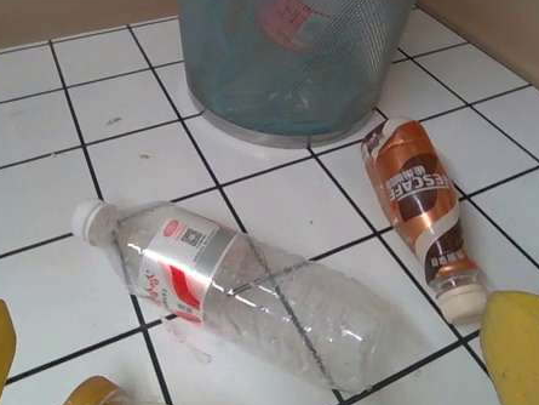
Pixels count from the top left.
> Sweeping your eyes right to left across the picture, which one do you see second, the gold-capped bottle at (96, 404) or the brown-labelled bottle at (417, 200)? Return JSON.
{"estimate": "the gold-capped bottle"}
> If the left side of the image is trimmed away right up to the gripper, is the gold-capped bottle at (96, 404) removed? Return JSON.
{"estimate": "yes"}
> Which of the gold-capped bottle at (96, 404) or the brown-labelled bottle at (417, 200) would a wiper moving upward from the image's bottom border reach sooner? Return JSON.
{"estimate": "the gold-capped bottle"}
